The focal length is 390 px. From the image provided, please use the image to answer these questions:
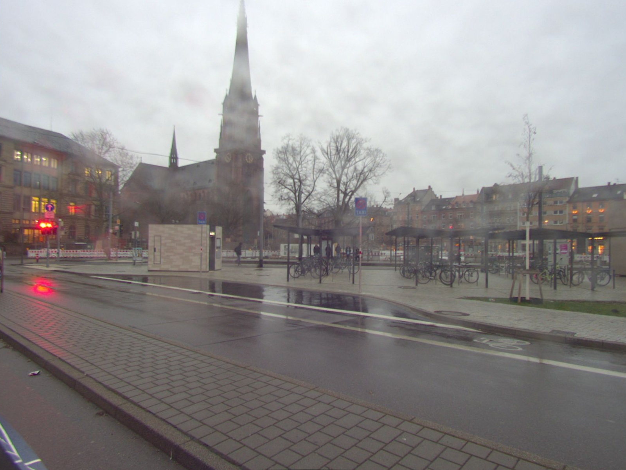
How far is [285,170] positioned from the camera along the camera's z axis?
68.2 metres

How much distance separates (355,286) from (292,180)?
54467mm

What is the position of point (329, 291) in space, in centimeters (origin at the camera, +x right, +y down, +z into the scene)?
(59, 194, 1389)

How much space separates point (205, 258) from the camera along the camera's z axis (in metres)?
23.2

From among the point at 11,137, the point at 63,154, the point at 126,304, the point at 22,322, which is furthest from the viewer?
the point at 11,137

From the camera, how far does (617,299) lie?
14.0 m

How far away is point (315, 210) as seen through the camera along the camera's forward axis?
61345 millimetres

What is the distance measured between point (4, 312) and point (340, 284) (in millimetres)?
12233

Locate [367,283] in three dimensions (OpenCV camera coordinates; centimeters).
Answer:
(256, 218, 1824)

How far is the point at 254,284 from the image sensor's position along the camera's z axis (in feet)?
53.4

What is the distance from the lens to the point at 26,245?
69690 mm

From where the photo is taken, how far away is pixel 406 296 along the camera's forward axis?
12968 millimetres

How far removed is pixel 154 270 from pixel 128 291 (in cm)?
1055

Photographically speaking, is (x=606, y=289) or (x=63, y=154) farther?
(x=63, y=154)

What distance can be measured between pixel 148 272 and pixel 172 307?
2.56 m

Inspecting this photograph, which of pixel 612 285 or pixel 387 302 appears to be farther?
pixel 612 285

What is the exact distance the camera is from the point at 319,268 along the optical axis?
20.9 m

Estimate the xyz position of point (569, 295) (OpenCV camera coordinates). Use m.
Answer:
(9.69, 2.23, 14.81)

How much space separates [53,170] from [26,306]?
8299 cm

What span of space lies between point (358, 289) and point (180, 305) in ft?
40.5

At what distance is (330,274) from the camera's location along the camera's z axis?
23509 mm

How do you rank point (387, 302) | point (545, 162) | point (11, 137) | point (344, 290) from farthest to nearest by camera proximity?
point (11, 137)
point (344, 290)
point (545, 162)
point (387, 302)

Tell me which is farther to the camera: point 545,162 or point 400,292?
point 400,292
